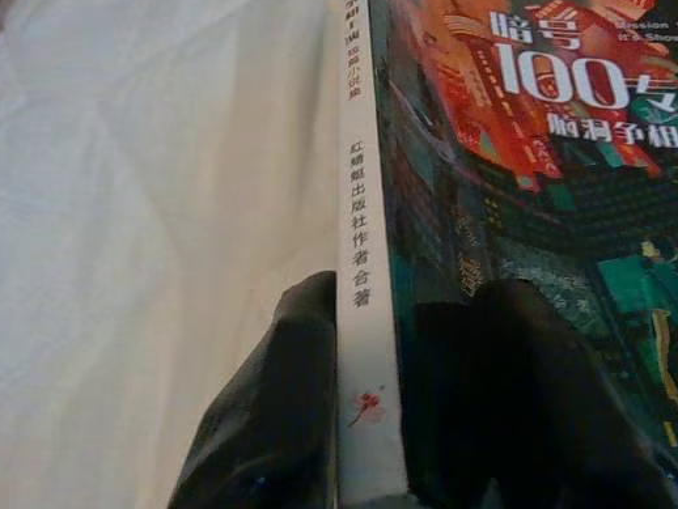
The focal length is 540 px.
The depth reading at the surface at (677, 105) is 16 centimeters.
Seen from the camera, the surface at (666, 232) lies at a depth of 14 centimeters.
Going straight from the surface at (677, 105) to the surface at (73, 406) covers 22 centimeters.
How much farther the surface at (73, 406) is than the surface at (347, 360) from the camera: 10 centimeters.
